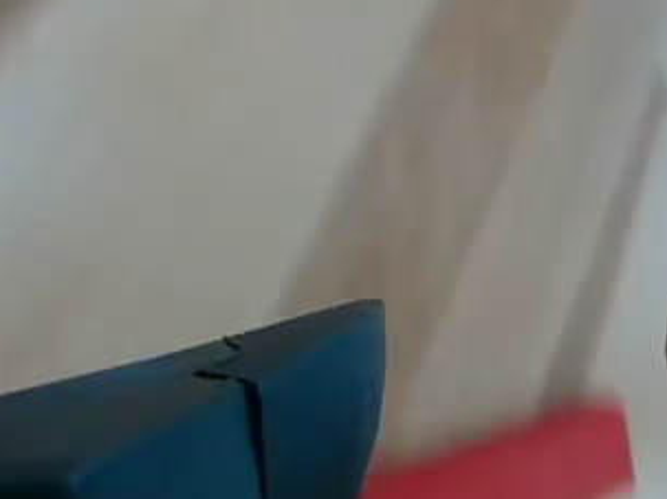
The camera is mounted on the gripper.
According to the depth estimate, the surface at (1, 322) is 17.7 centimeters from the camera.
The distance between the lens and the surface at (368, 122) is 20.9 centimeters.
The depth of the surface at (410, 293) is 21.2 centimeters.
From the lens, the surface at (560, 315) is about 23.0 centimeters away.
